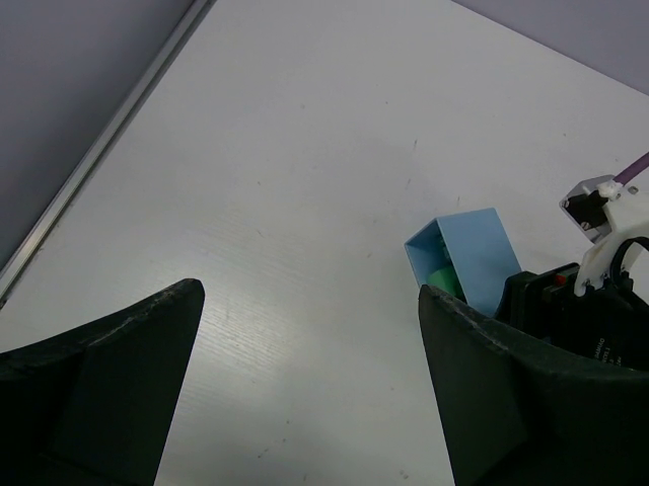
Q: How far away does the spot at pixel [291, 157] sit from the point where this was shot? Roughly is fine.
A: It's about 0.44 m away.
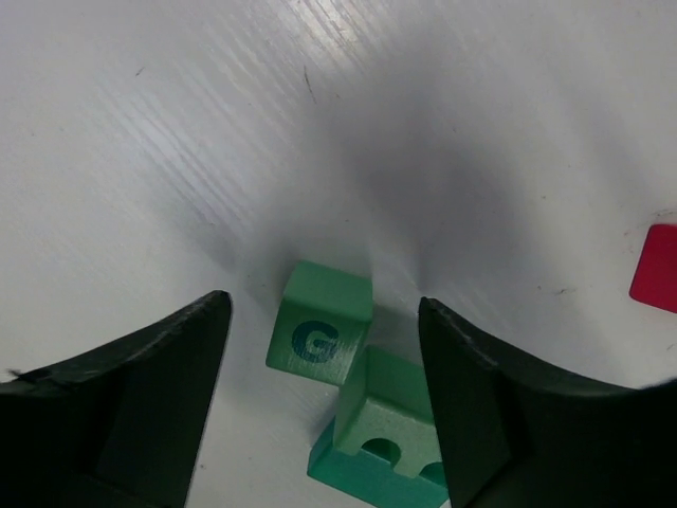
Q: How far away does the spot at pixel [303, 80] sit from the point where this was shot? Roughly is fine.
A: It's about 0.13 m away.
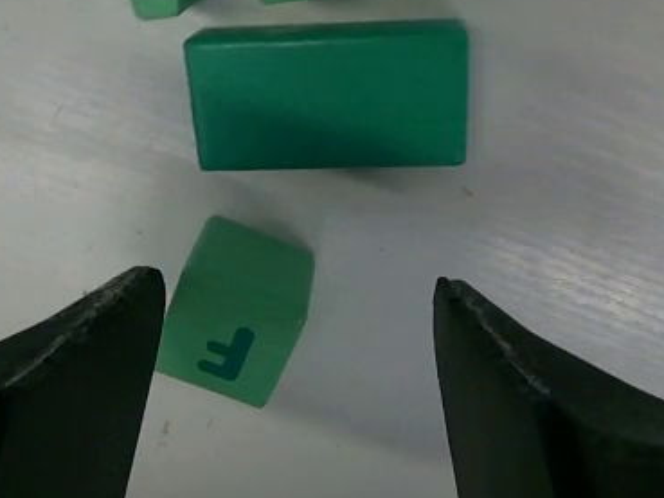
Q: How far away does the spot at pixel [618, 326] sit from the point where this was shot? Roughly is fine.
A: It's about 0.19 m away.
